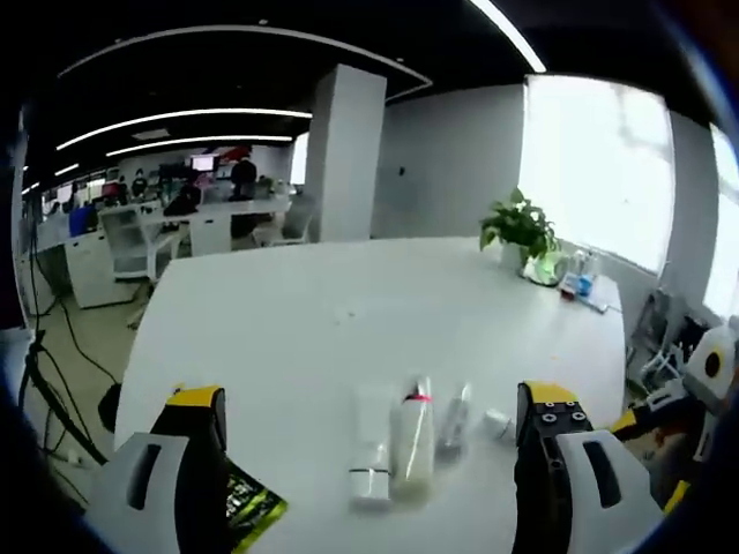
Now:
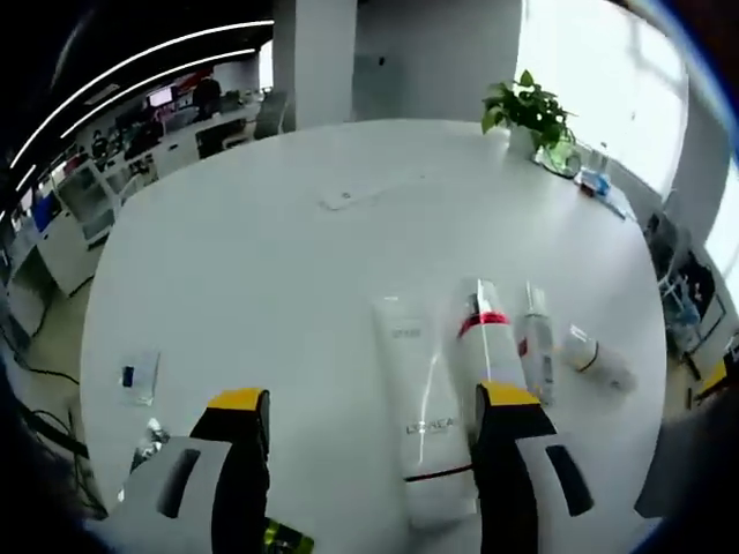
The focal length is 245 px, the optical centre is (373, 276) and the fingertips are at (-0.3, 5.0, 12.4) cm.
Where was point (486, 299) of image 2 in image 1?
[424, 387]
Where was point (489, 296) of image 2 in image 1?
[426, 385]
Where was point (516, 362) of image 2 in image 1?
[430, 425]
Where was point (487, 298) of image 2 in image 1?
[424, 387]
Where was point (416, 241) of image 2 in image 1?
[394, 350]
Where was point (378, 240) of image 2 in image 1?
[368, 347]
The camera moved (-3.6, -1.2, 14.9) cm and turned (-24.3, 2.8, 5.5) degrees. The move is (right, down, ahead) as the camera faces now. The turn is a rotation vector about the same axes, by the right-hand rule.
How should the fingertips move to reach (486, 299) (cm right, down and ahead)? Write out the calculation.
In image 1: (424, 387)
Lens distortion: small
With the camera's turn undone = (424, 387) rotated by (24.3, -2.8, -5.5) degrees = (412, 272)
Shift in x = 412 − 486 = -74 px
Pixels from centre = 412 − 373 = 39 px
Depth = (focal length × move right − pixels from centre × move ahead) ÷ shift = (245 × (-3.6) − 39 × 14.9) ÷ (-74) = (-882 − 581.1) ÷ (-74) = -1463.1 ÷ (-74) = 19.8 cm
Right of the camera ≈ 9.8 cm
Down from the camera ≈ 2.0 cm
Offset = (right, down, depth) − fingertips = (9.8, 2.0, 19.8) − (-0.3, 5.0, 12.4) = (10.1, -3.0, 7.4) cm
Between the fingers? no
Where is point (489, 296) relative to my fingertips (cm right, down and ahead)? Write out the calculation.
In image 1: (426, 385)
Lens distortion: small
With the camera's turn undone = (426, 385) rotated by (24.3, -2.8, -5.5) degrees = (414, 270)
Shift in x = 414 − 489 = -75 px
Pixels from centre = 414 − 373 = 41 px
Depth = (focal length × move right − pixels from centre × move ahead) ÷ shift = (245 × (-3.6) − 41 × 14.9) ÷ (-75) = (-882 − 610.9) ÷ (-75) = -1492.9 ÷ (-75) = 19.9 cm
Right of the camera ≈ 10.2 cm
Down from the camera ≈ 1.7 cm
Offset = (right, down, depth) − fingertips = (10.2, 1.7, 19.9) − (-0.3, 5.0, 12.4) = (10.5, -3.3, 7.5) cm
Between the fingers? no
